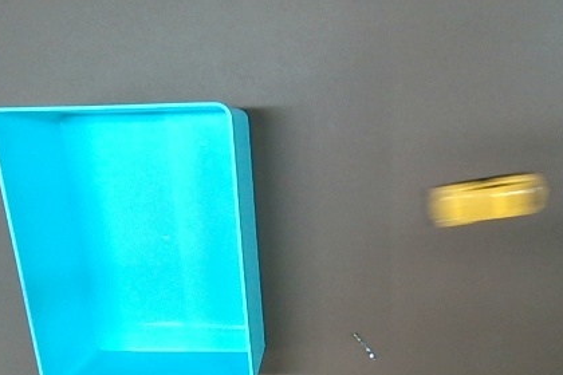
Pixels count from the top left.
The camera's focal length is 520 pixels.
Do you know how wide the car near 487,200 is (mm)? 45 millimeters
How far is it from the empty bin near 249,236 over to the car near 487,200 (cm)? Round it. 25 centimeters
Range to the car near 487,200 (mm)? 551 millimeters
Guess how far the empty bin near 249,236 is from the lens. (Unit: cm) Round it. 54 centimeters
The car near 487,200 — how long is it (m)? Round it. 0.13 meters
